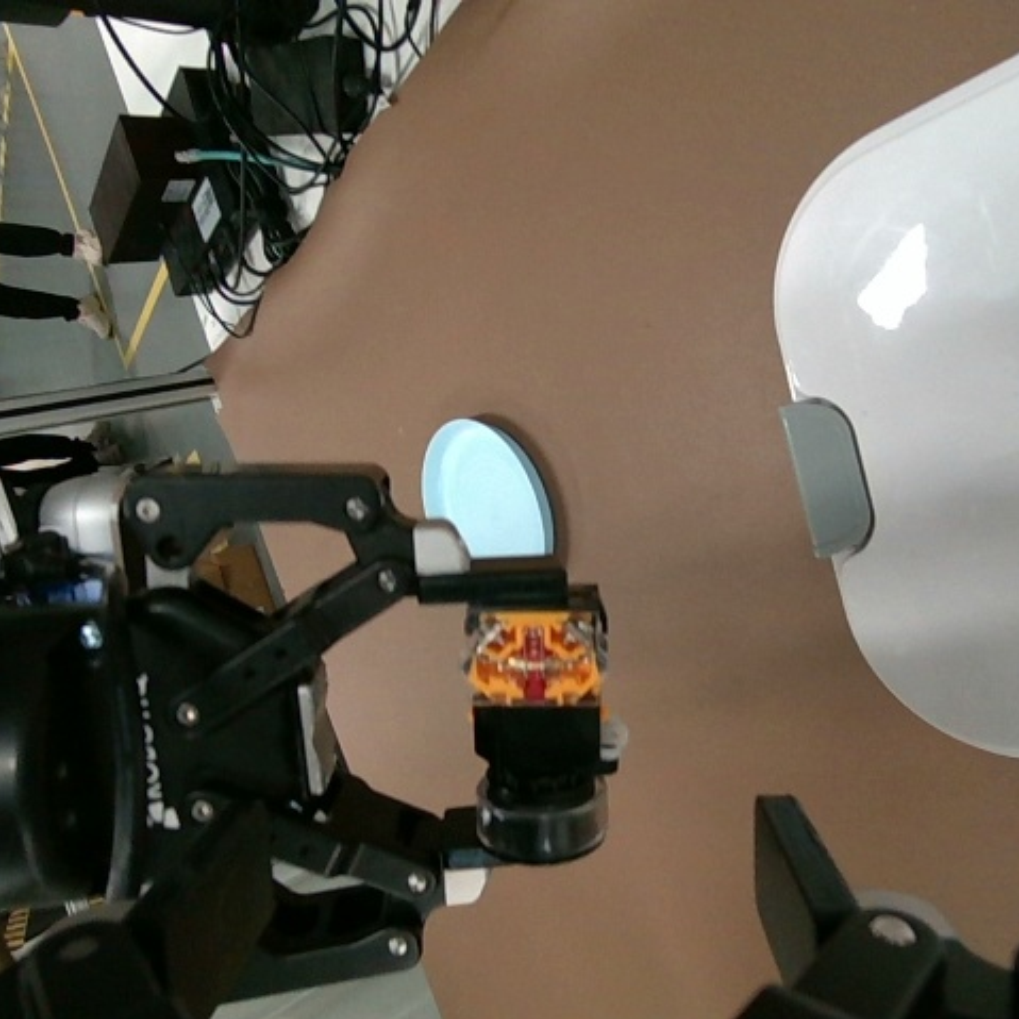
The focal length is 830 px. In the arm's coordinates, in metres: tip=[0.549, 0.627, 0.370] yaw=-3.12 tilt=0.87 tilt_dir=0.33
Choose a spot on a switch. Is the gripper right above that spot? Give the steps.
Switch: at (537, 683)
Going straight down, the gripper lands at: (976, 538)
Error right in the picture: about -0.029 m
Error up in the picture: about 0.004 m
Picture right, in the arm's axes = (cos(yaw), sin(yaw)) = (cos(-3.12), sin(-3.12)) = (-1.000, -0.022)
Picture up, in the arm's axes = (-sin(yaw), cos(yaw)) = (0.022, -1.000)
Move = error right * picture right + error up * picture up = -0.029 * (-1.000, -0.022) + 0.004 * (0.022, -1.000) = (0.029, -0.003) m
New position = tip + move = (0.549, 0.627) + (0.029, -0.003) = (0.578, 0.624) m
Distance to move = sqrt(0.029^2 + (-0.003)^2) = 0.029 m
Lined up (within 0.02 m)? 0.029 >= 0.02, so no
